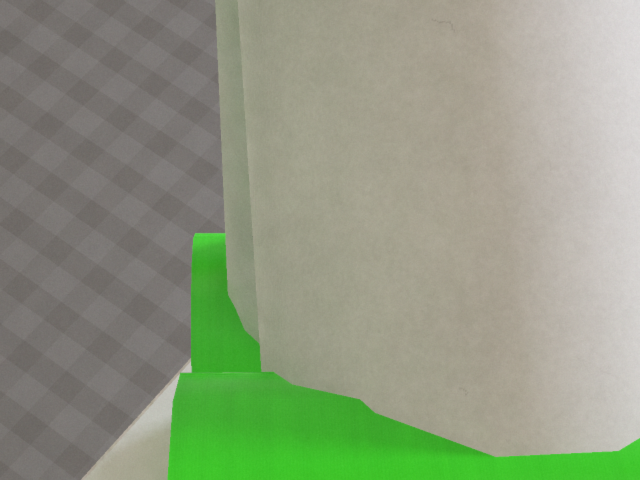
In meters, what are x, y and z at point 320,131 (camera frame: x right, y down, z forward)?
(0.000, -0.014, 0.227)

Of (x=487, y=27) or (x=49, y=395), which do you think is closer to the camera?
(x=487, y=27)

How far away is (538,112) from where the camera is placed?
0.22 m

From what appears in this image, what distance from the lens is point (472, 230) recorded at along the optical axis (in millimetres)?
214

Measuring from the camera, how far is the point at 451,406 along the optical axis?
0.689 feet

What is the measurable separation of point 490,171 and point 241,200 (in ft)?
1.27

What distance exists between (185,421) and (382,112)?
0.04 m

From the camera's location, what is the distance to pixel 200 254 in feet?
2.23

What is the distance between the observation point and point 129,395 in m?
1.89

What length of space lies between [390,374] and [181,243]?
1.78 meters

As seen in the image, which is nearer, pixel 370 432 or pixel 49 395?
pixel 370 432

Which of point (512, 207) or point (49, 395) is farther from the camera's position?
point (49, 395)

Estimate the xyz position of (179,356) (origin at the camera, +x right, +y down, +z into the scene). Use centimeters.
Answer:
(-14.7, 12.2, 191.0)

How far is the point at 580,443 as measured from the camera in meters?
0.21

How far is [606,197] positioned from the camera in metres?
0.22

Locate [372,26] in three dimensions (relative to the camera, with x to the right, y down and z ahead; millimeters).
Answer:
(6, -26, 225)

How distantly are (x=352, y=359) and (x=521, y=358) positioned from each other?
0.068 ft

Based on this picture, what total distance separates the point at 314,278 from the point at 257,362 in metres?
0.44

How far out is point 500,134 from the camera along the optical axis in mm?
217

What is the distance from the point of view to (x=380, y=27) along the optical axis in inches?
8.84

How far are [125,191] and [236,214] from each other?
1.42 m
